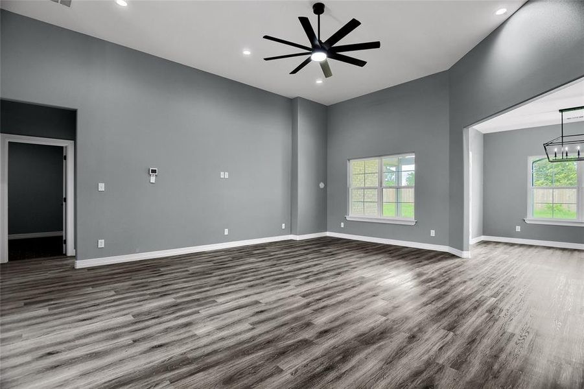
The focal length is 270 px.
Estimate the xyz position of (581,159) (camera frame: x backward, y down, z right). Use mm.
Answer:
(-5051, -646, 5383)

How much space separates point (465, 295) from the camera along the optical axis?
3.09m

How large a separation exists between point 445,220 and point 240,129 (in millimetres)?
4677

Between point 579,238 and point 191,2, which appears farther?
point 579,238

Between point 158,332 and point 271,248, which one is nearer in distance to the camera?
point 158,332

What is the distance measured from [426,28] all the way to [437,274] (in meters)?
3.59

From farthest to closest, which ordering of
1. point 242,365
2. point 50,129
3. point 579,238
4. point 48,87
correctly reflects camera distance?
point 579,238 > point 50,129 > point 48,87 > point 242,365

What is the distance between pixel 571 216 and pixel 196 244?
26.9 feet

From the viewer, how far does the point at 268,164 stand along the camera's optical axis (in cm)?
649

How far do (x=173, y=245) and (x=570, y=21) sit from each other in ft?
19.8

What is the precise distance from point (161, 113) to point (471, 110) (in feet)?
17.8

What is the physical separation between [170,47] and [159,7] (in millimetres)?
1040

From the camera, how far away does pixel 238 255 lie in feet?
16.5

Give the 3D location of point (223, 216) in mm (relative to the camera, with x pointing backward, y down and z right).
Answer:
(-5684, 455, -1440)

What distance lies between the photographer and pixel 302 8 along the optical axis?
11.6 ft

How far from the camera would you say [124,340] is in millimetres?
2086

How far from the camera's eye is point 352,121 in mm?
7094

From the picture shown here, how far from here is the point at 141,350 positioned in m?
1.96

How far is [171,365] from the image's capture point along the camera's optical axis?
1775 millimetres

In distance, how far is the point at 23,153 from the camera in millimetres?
7250

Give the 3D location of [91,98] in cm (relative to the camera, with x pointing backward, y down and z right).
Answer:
(-424, -149, -313)

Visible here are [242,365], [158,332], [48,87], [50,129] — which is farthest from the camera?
[50,129]

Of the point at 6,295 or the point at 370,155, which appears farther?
the point at 370,155
